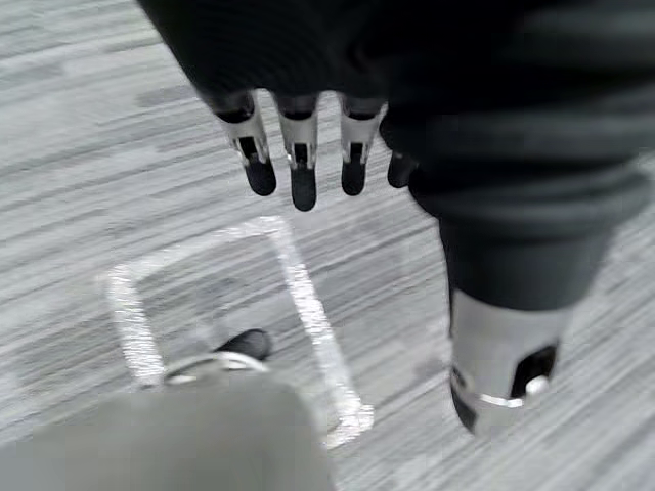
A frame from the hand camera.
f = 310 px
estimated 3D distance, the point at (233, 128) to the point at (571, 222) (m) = 0.118
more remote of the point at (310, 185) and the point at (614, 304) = point at (614, 304)
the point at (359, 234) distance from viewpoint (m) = 0.604
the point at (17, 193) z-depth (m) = 0.482
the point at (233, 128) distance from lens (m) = 0.121
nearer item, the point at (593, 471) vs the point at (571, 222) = point at (571, 222)
